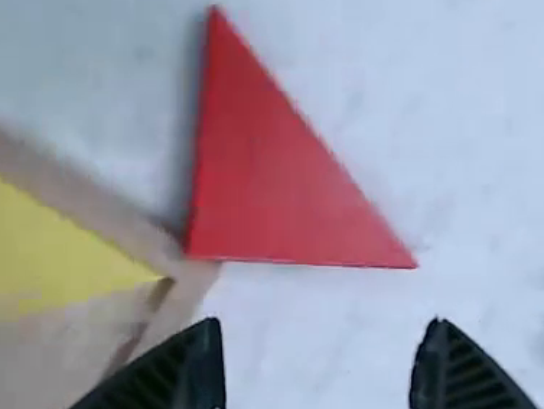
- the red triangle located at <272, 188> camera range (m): 0.209
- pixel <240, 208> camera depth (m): 0.209
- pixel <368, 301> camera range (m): 0.218
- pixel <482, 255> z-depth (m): 0.219
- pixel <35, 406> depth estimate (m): 0.209
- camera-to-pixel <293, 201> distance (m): 0.210
